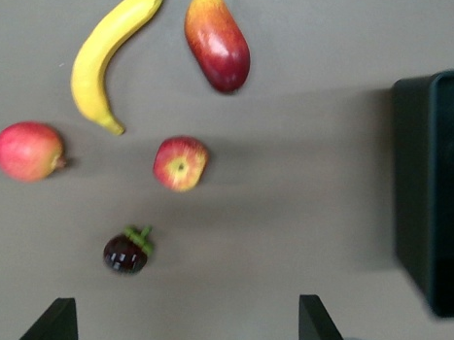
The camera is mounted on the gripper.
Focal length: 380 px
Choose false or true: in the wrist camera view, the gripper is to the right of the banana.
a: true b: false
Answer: a
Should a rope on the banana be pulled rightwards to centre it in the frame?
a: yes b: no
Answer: a
